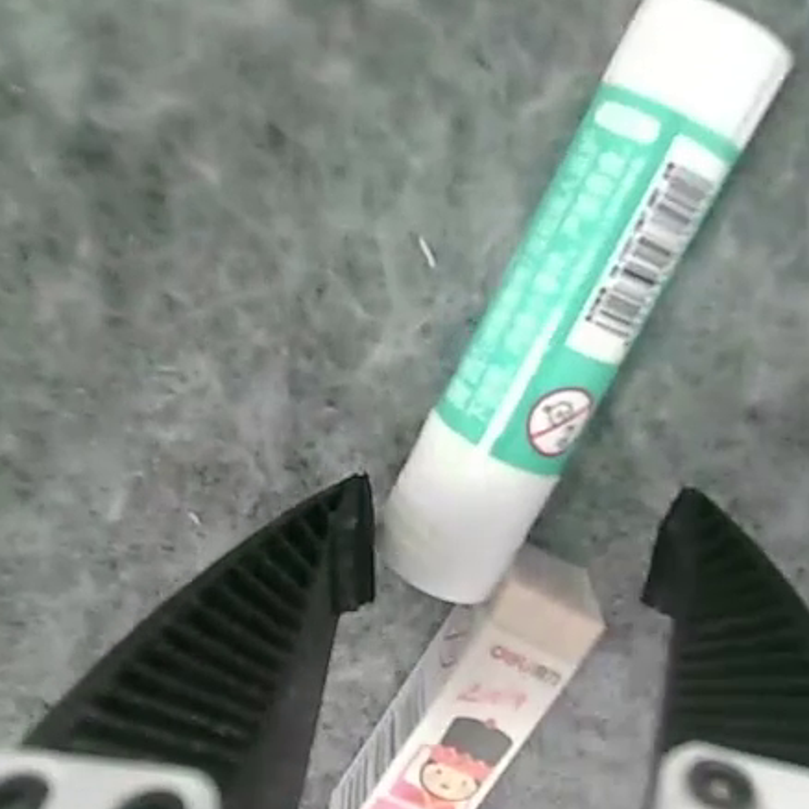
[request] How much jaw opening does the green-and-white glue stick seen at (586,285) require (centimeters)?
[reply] Around 2.0 centimeters, I'd say.
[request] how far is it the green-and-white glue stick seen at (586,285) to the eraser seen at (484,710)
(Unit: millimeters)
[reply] approx 65 millimeters
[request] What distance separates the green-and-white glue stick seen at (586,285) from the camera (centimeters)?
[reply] Its depth is about 10.5 centimeters.
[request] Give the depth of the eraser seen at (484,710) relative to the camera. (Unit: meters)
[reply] The camera is 0.124 meters from the eraser seen at (484,710).
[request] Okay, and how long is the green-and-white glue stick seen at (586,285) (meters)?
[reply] Looks like 0.084 meters.
